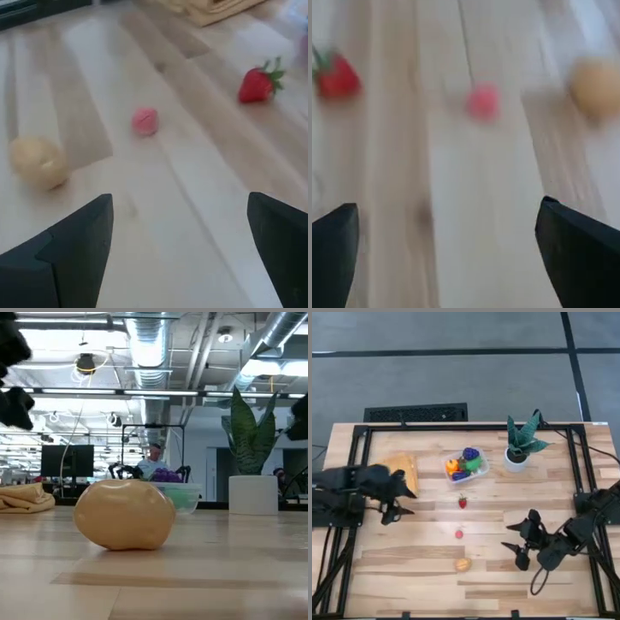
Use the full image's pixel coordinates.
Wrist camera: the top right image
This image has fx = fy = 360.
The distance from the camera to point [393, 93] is 11.5in.
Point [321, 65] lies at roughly 10.0in from the camera.
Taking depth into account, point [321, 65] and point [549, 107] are 7.8in apart.
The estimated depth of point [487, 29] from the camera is 14.4in.
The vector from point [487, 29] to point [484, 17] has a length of 0.7in.
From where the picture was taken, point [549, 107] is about 13.1in away.
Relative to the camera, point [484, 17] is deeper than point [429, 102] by 3.0in.
